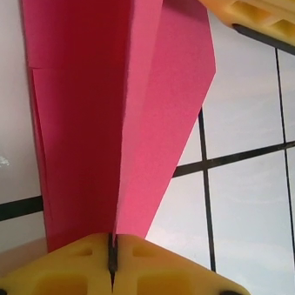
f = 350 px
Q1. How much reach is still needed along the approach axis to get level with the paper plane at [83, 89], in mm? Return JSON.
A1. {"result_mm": 22}

